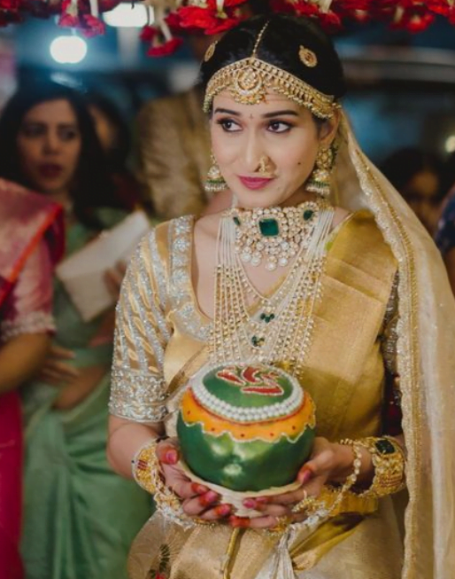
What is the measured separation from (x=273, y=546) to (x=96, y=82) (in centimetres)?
165

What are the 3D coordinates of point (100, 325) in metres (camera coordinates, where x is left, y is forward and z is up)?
(0.37, 3.06, -0.11)

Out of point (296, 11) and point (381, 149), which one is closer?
point (296, 11)

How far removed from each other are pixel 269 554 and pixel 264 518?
0.76 ft

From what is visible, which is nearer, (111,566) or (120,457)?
(120,457)

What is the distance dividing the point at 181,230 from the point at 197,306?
18cm

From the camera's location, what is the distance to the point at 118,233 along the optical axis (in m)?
3.10

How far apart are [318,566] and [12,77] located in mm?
1723

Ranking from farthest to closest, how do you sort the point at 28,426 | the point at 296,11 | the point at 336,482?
the point at 28,426
the point at 296,11
the point at 336,482

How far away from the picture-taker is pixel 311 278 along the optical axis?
2.08 metres

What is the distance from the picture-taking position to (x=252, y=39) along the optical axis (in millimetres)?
1989

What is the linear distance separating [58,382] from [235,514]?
1.28 meters

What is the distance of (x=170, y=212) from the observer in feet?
10.4

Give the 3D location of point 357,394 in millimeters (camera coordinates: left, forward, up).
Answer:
(-251, 2023, -202)

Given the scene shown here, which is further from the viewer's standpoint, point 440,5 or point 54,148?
point 54,148

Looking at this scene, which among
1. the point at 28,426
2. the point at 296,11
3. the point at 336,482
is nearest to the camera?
the point at 336,482

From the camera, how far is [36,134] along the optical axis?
3041mm

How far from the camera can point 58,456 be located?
9.75 feet

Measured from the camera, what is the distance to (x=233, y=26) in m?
2.14

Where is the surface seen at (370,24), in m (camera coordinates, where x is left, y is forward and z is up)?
(-0.43, 3.14, 0.80)

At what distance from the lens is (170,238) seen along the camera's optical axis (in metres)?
2.17

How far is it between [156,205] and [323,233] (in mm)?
1168

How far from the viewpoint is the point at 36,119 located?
3035 millimetres
